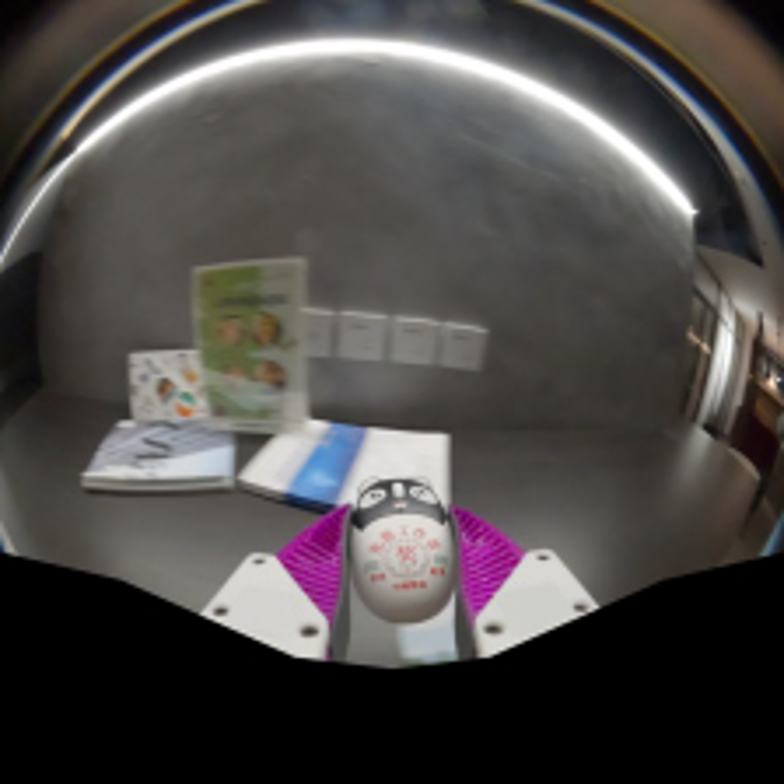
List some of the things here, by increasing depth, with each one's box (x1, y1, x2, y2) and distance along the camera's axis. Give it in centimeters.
- white book: [80, 420, 234, 494], 37.7 cm
- blue and white book: [238, 420, 452, 511], 46.6 cm
- white illustrated card: [130, 350, 210, 420], 51.9 cm
- white wall socket: [304, 308, 336, 357], 56.6 cm
- white wall socket: [340, 312, 388, 360], 58.6 cm
- white wall socket: [392, 315, 438, 364], 60.2 cm
- white wall socket: [441, 322, 490, 371], 61.8 cm

